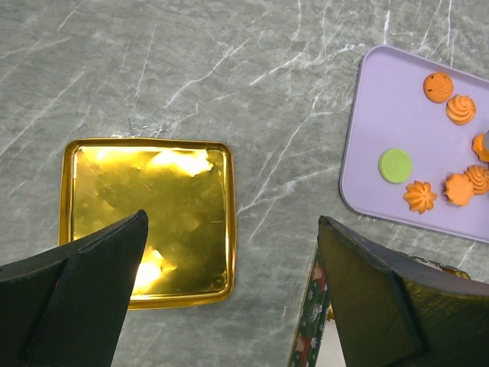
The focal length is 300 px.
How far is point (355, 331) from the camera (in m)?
0.099
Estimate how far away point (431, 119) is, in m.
0.402
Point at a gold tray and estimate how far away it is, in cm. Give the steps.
Position in the image: (179, 180)
Edges: (147, 138), (147, 308)
Size in pixels = 308 - 138 = 170 px
True size ≈ 18.1 cm
Depth = focal length × true size / size in pixels = 300 × 18.1 / 170 = 31.9 cm
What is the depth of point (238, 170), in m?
0.349
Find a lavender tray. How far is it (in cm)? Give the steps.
Position in the image: (393, 115)
Edges: (411, 224), (442, 65)
Size in pixels = √((442 - 411)² + (224 - 65)²) = 162 px
True size ≈ 22.4 cm
Depth = focal length × true size / size in pixels = 300 × 22.4 / 162 = 41.5 cm
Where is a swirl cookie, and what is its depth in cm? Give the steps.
Position in the image: (461, 107)
Edges: (461, 95), (461, 125)
Size in pixels = 125 - 95 = 30 px
True size ≈ 3.9 cm
Depth = focal length × true size / size in pixels = 300 × 3.9 / 30 = 39.0 cm
